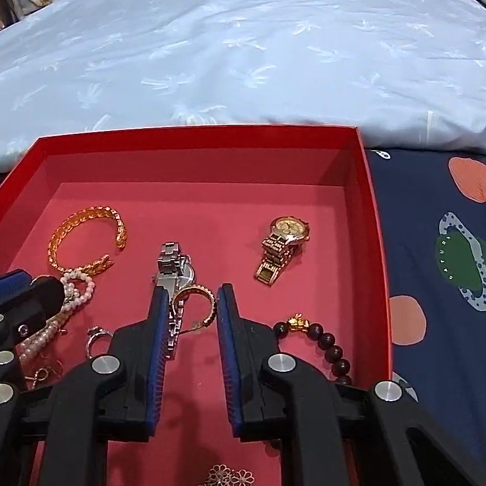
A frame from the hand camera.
depth at the silver watch seen at (x=172, y=265) (centimetres): 19.2
est. distance the silver watch seen at (x=172, y=265) to the red tray seen at (x=374, y=228) (centimetres): 10.8
nearer the camera, the red tray or the gold watch seen at (x=282, y=248): red tray
